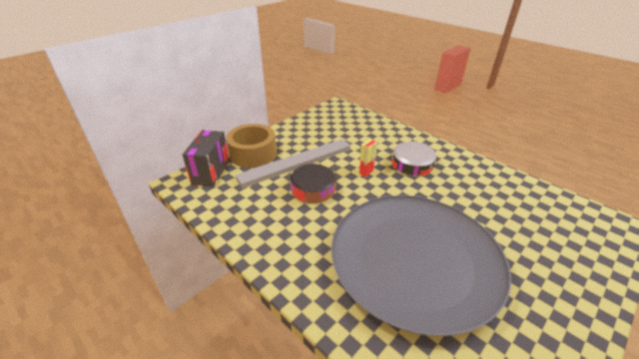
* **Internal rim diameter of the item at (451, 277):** 25.4 cm
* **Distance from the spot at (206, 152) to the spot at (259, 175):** 10.8 cm
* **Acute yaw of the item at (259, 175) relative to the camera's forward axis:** 58 deg
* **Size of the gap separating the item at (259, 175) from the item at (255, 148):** 1.5 cm
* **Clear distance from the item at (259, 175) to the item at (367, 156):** 7.2 cm
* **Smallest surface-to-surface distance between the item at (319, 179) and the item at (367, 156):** 6.2 cm
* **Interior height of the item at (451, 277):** 1.8 cm
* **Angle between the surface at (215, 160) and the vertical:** 0 deg
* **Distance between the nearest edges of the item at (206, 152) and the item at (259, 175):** 3.4 cm
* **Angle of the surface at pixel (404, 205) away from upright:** 69 deg
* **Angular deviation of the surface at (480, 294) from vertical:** 76 deg
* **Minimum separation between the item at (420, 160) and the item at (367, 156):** 4.3 cm
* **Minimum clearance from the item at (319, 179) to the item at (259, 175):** 3.2 cm
